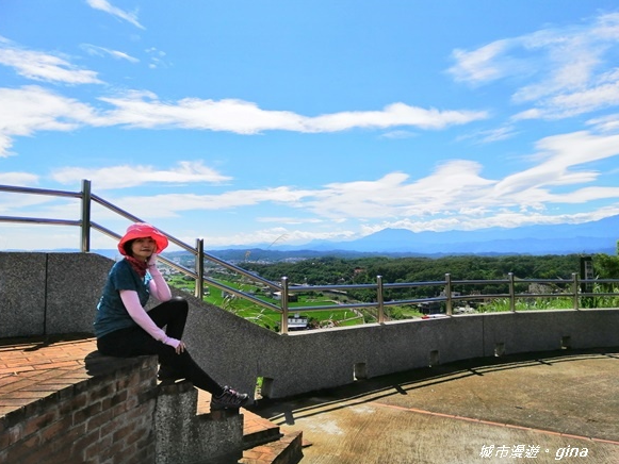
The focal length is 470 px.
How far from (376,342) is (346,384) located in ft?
2.70

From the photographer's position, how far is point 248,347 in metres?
5.97

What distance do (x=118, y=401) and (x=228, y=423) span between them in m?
1.03

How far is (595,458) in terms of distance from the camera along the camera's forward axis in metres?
4.27

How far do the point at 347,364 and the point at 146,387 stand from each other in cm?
393

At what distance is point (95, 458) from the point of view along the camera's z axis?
2.96 meters

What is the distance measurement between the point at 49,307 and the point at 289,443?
112 inches

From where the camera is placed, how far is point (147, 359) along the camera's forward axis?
137 inches

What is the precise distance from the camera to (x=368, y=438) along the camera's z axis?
4.76 meters

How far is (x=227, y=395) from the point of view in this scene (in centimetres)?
384

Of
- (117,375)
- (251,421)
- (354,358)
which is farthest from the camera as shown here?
(354,358)

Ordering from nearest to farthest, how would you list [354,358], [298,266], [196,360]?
1. [196,360]
2. [354,358]
3. [298,266]

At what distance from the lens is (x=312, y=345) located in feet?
21.5

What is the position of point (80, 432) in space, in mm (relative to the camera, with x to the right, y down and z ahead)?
(-1380, 1211, 2845)

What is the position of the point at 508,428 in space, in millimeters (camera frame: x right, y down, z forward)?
(2104, 2077, 5003)

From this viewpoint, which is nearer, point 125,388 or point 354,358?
point 125,388

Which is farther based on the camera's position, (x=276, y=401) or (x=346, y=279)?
(x=346, y=279)

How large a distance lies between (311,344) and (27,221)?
377 centimetres

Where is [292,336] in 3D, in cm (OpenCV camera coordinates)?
(-23, 142, 637)

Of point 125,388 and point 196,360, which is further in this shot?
point 196,360

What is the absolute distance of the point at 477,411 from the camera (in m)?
5.59

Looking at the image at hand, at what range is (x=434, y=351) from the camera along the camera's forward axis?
8042 millimetres

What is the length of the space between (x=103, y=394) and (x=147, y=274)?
139 centimetres
